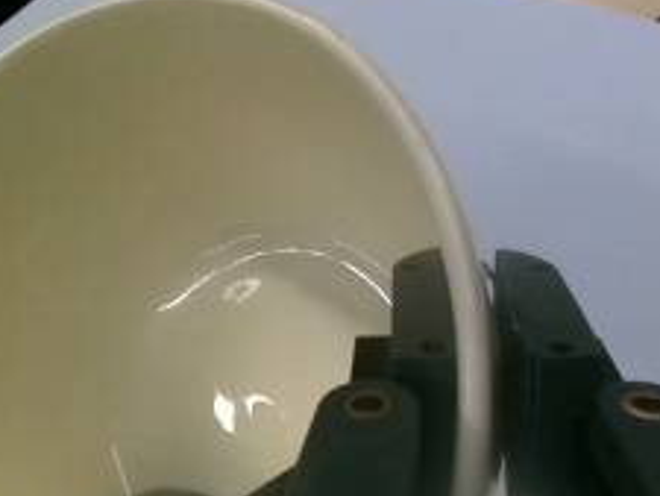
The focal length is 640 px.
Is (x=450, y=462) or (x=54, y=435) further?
(x=54, y=435)

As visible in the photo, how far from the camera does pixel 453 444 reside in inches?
2.81

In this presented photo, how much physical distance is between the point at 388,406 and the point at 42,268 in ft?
0.376

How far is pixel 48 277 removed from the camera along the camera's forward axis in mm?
156

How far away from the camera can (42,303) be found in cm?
15.7

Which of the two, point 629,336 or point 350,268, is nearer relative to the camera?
point 350,268

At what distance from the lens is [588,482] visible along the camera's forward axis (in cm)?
6.6

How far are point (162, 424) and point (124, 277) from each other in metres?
0.036

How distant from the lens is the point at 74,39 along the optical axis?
4.72 inches

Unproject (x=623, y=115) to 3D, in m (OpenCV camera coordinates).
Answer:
(0.151, -0.068, 0.313)

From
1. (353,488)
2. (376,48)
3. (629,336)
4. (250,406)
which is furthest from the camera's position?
(376,48)

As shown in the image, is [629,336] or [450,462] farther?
[629,336]

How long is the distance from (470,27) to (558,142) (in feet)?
0.381

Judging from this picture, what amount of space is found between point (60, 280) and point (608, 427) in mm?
133

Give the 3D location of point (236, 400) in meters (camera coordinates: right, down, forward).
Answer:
(-0.020, 0.034, 0.146)

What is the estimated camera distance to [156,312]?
15.8 centimetres

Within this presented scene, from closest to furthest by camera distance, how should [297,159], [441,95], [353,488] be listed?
[353,488]
[297,159]
[441,95]

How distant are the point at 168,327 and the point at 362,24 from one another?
330mm

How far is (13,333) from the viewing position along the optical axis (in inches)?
6.07

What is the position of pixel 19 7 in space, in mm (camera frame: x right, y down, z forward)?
(-312, -244, 698)

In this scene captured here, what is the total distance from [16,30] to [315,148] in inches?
23.41

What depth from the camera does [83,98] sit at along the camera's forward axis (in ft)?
0.434

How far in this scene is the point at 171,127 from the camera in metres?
0.137
